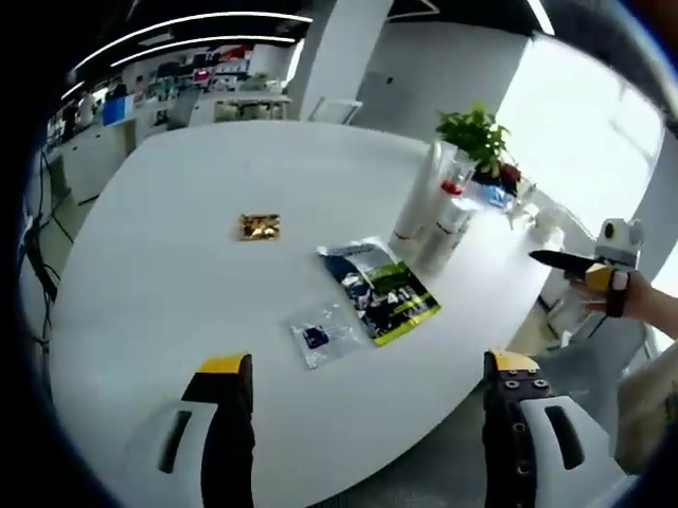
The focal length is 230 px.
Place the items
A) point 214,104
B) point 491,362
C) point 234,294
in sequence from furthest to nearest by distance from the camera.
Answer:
point 214,104 > point 234,294 > point 491,362

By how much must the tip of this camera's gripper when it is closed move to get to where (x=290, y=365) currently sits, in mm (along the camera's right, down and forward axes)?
(-65, 51, 67)

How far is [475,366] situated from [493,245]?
375 mm

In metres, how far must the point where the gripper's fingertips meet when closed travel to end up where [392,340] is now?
0.132

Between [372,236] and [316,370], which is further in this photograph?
[372,236]

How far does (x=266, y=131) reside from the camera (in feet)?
2.274

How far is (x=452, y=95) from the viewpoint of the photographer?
1.898 metres

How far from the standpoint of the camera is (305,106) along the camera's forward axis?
2135mm

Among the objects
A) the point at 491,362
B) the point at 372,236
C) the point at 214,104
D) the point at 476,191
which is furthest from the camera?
the point at 214,104

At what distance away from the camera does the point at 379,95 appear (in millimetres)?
2566

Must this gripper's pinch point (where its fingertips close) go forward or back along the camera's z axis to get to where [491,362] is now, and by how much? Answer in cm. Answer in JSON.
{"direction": "back", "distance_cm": 3.4}

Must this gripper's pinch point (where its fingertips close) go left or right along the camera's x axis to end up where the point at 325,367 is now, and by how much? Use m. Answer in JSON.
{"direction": "left", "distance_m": 0.032}

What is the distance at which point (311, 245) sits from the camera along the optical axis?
12.58 inches

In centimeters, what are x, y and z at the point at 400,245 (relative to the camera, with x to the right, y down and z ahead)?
(6.3, -2.3, 34.8)

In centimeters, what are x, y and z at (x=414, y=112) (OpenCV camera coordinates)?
(67.9, -185.9, 233.6)

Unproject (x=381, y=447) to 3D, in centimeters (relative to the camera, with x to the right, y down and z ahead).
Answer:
(1.9, 17.3, 15.2)

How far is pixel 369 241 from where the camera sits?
361 millimetres

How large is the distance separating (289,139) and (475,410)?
2.779ft

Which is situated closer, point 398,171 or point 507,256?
point 507,256

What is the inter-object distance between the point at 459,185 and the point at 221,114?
442.1 centimetres

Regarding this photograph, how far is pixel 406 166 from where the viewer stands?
2.476ft

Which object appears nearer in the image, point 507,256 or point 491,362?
point 491,362

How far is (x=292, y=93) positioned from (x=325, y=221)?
283.4cm

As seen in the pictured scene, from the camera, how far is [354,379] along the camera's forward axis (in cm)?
19.9

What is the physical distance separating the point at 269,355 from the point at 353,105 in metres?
1.417

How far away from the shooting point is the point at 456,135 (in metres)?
0.811

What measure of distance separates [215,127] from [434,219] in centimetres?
91.3
